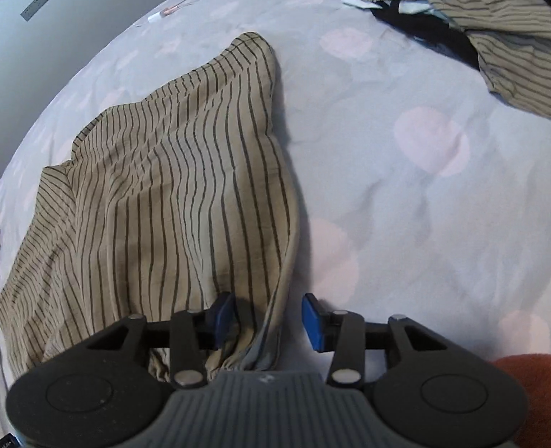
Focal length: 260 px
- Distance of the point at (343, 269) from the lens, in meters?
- 0.188m
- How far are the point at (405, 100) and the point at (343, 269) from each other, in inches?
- 6.8in
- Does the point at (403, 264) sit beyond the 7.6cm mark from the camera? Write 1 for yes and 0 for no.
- 1
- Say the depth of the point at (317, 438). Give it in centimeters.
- 3.7cm
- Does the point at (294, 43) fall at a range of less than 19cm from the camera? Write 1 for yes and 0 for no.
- 0
